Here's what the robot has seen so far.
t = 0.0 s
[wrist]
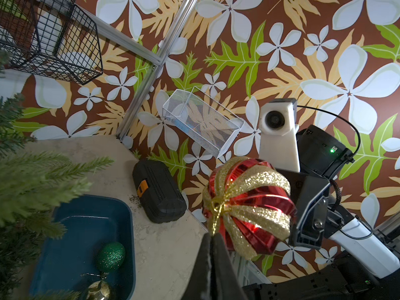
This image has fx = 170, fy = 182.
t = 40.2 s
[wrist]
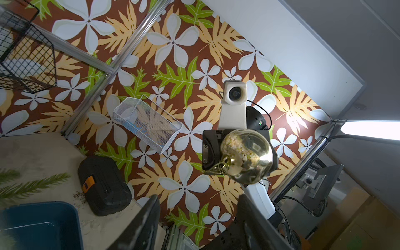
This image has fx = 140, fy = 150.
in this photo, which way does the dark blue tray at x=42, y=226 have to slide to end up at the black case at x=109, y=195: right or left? right
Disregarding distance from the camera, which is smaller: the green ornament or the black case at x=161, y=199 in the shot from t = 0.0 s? green ornament
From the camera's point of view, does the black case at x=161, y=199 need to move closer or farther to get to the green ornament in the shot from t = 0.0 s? closer
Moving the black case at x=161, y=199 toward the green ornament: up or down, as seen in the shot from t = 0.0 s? down
